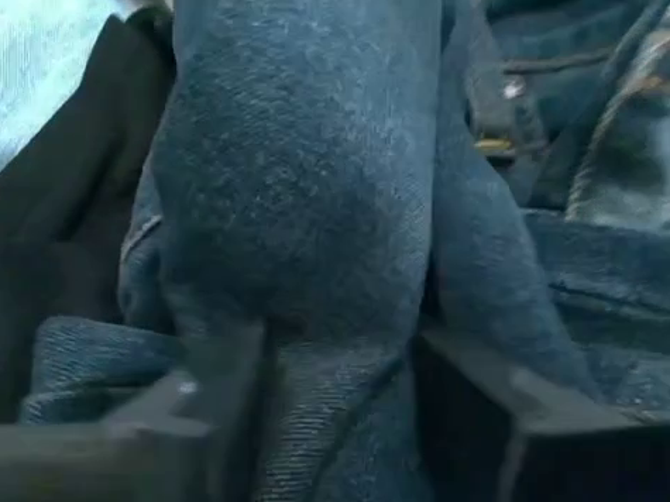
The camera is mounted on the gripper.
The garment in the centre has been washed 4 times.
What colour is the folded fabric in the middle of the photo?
It is blue.
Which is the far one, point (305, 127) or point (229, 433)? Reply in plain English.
Point (305, 127) is the more distant one.
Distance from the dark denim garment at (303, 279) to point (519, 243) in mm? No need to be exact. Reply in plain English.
Around 49 mm.
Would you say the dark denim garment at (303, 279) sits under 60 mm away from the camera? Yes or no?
no
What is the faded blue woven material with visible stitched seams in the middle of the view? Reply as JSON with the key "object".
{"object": "denim clothing"}
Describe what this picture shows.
A close-up, slightly blurry view of a pile of mostly blue denim clothing, with dark gripper jaws at the bottom and a piece of black fabric on the left.
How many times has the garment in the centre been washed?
4 times
